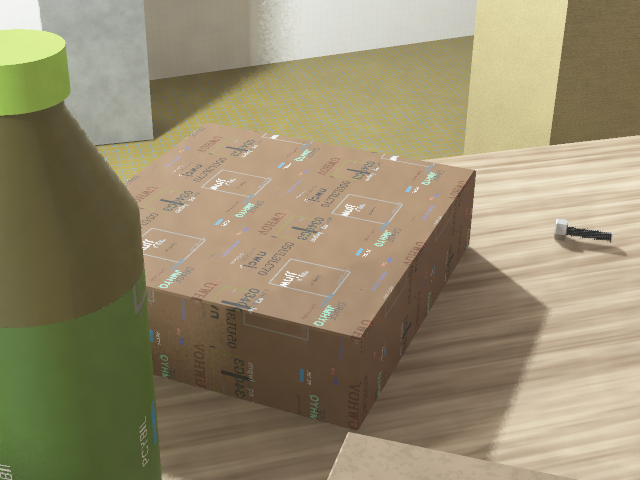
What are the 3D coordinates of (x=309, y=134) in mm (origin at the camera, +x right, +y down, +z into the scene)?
(-24, -239, 2296)

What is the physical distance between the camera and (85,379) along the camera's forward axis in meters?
0.281

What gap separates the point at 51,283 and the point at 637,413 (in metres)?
0.241

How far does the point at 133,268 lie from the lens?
0.933ft

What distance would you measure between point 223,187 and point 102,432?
0.196 metres

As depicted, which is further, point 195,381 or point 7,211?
point 195,381

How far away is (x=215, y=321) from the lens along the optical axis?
386 millimetres

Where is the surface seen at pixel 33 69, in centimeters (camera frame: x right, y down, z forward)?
(-7.1, -4.2, 25.2)

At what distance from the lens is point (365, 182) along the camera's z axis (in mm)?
477

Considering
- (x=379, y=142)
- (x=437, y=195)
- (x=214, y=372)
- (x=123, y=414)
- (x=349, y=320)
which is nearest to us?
(x=123, y=414)

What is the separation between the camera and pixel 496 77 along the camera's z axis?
1688 mm

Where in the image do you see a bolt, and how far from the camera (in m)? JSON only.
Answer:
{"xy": [578, 232], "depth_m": 0.514}

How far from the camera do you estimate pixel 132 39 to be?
2.133 m

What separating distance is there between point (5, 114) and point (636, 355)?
287mm

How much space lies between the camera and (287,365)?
0.382 metres

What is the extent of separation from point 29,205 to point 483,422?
205mm

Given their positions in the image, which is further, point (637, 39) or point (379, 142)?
point (379, 142)

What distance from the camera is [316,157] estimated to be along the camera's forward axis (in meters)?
0.501
